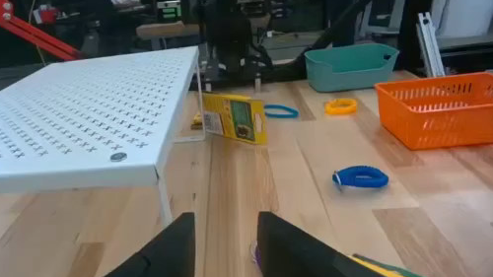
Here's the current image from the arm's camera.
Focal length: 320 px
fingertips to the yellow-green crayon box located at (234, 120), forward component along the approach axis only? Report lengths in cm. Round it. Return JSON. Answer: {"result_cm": 37}
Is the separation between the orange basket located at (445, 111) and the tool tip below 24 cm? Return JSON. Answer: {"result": false}
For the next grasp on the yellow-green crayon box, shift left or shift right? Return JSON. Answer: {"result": "right"}
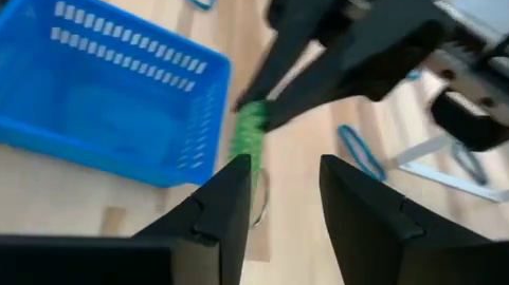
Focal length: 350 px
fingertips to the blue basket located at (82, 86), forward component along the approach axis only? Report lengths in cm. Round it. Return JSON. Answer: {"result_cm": 17}
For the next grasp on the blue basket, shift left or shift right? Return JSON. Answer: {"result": "left"}
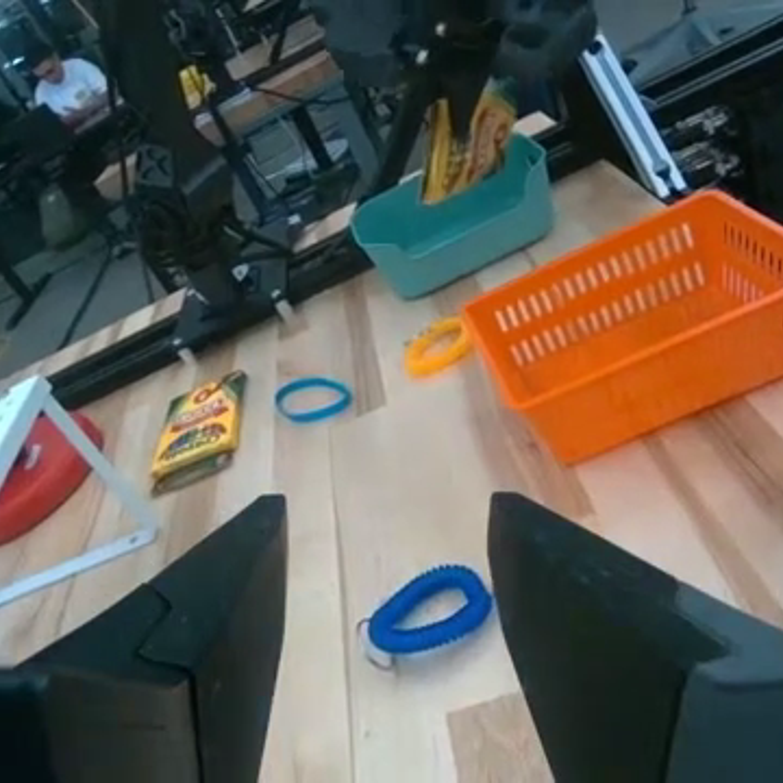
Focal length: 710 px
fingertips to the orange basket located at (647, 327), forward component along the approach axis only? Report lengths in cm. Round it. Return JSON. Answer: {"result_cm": 30}
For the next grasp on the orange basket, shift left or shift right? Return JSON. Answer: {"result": "right"}
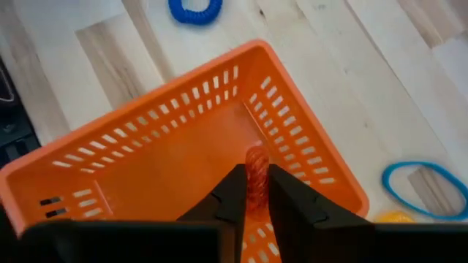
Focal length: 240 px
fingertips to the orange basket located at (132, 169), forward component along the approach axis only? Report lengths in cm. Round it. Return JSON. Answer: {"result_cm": 5}
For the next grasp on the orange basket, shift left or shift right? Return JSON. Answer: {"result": "left"}
